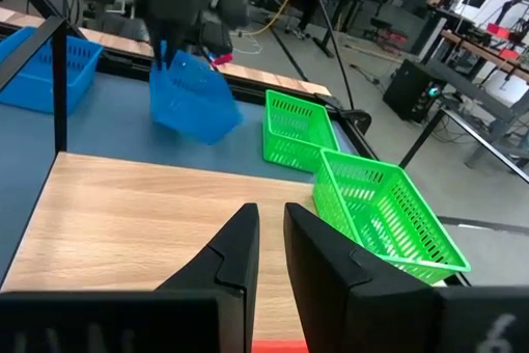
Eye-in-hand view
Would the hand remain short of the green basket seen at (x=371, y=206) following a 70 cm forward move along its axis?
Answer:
no
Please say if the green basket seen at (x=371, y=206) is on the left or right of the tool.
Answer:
right
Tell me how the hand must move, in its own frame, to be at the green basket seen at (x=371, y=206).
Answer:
right by 14.4 cm; down by 13.6 cm; forward by 28.0 cm
